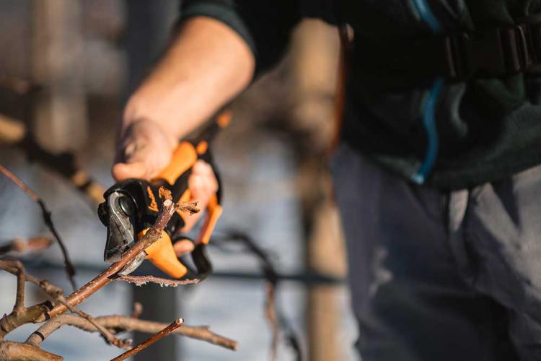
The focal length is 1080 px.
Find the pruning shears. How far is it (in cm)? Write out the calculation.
Location: (147, 205)
Edge pixels: (124, 274), (225, 111)
Size in the image = √((225 - 124)² + (274 - 111)²) = 192 px
True size ≈ 18.5 cm
Depth = focal length × true size / size in the image = 1080 × 18.5 / 192 = 104.1 cm
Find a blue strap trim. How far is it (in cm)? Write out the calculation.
Location: (430, 131)
Edge pixels: (422, 183), (438, 78)
Size in the image = √((438 - 422)² + (183 - 78)²) = 106 px
True size ≈ 11.7 cm
Depth = focal length × true size / size in the image = 1080 × 11.7 / 106 = 119.2 cm
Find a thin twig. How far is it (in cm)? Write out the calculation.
Location: (125, 327)
Edge pixels: (37, 328), (236, 343)
Size in the image = √((236 - 37)² + (343 - 328)²) = 200 px
True size ≈ 20.0 cm
Depth = focal length × true size / size in the image = 1080 × 20.0 / 200 = 108.0 cm
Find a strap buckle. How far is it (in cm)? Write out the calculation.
Location: (490, 53)
Edge pixels: (445, 58), (535, 46)
Size in the image = √((535 - 445)² + (58 - 46)²) = 91 px
True size ≈ 9.5 cm
Depth = focal length × true size / size in the image = 1080 × 9.5 / 91 = 112.7 cm
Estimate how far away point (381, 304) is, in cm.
130.4
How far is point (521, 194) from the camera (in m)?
1.12
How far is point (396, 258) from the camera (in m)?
1.27
